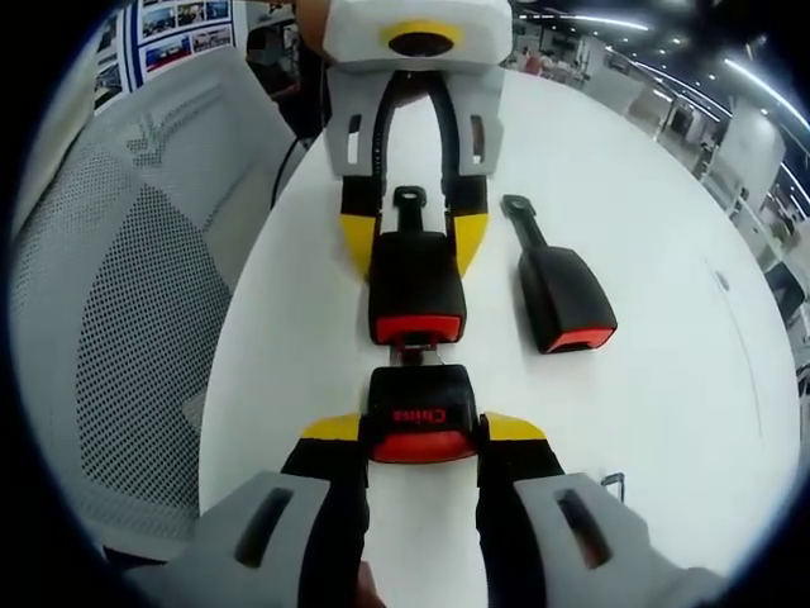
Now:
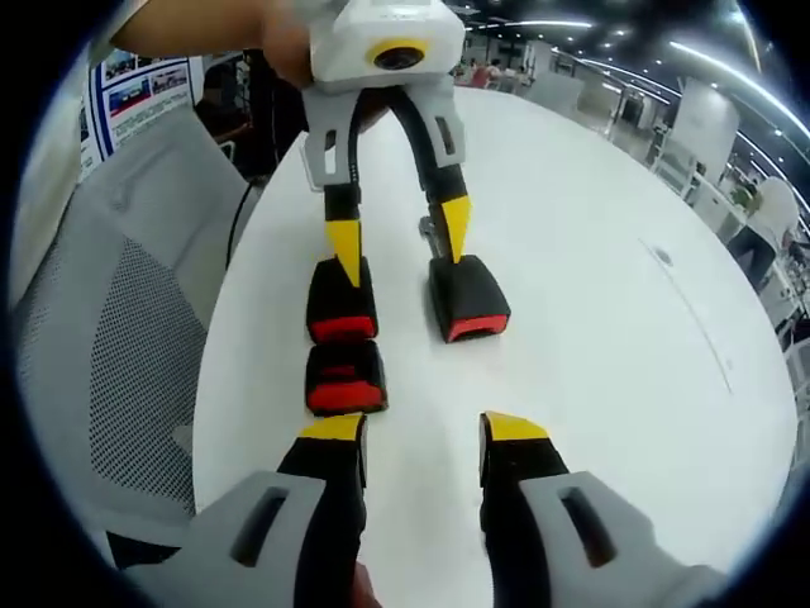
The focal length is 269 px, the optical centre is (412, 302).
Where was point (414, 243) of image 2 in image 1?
[499, 228]
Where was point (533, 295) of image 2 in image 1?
[619, 308]
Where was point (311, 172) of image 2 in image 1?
moved
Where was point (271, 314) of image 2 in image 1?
[323, 293]
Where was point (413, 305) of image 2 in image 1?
[502, 303]
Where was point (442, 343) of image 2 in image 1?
[536, 354]
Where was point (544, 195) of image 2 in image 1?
[621, 198]
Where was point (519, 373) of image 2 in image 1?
[606, 396]
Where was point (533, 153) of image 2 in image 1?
[604, 151]
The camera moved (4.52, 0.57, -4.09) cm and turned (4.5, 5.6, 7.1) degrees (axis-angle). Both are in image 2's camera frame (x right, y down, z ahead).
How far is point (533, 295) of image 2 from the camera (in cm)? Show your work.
In image 1: (619, 308)
Lens distortion: too large to triangulate
Estimated depth ≈ 24.1 cm
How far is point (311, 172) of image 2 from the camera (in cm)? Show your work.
In image 1: it moved, so can't triangulate
Estimated depth ≈ 13.8 cm
